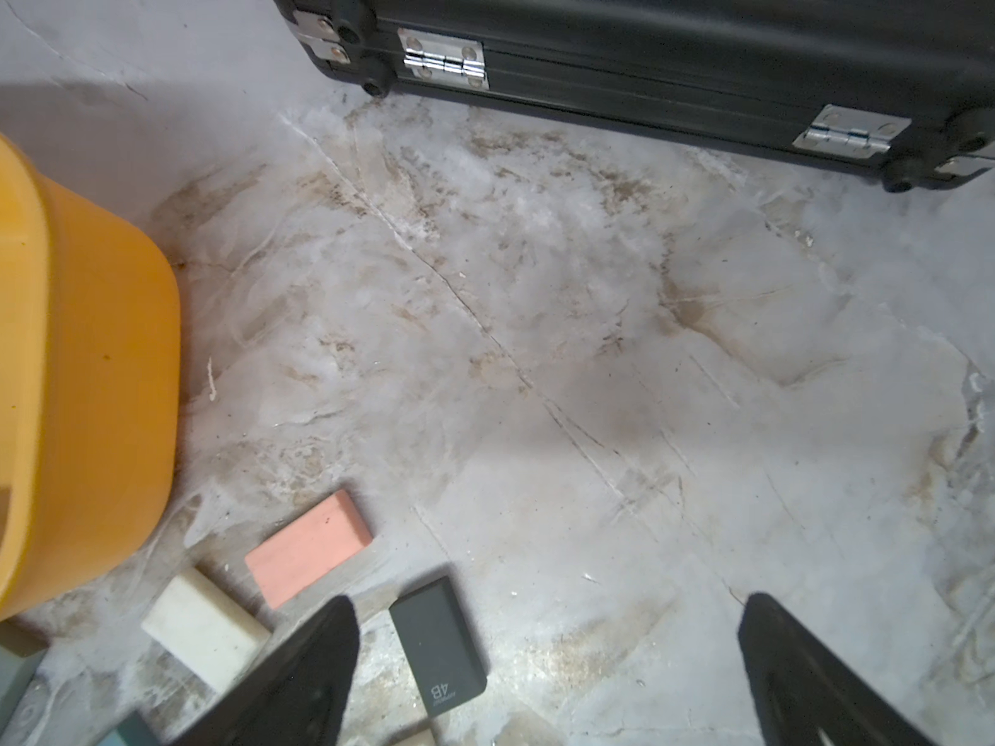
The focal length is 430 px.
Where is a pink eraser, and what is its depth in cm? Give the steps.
Pixel: (309, 545)
Edges: (290, 523), (325, 574)
Span in the image = √((325 − 290)² + (574 − 523)²) = 62 px
Physical span ≈ 2.4 cm
Distance = focal length × physical span / span in the image = 430 × 2.4 / 62 = 16.6 cm
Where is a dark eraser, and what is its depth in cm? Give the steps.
Pixel: (439, 647)
Edges: (405, 655), (472, 628)
Span in the image = √((472 − 405)² + (655 − 628)²) = 72 px
Physical span ≈ 2.8 cm
Distance = focal length × physical span / span in the image = 430 × 2.8 / 72 = 16.7 cm
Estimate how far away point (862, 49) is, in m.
0.139
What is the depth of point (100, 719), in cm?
18.0
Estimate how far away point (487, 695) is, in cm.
18.1
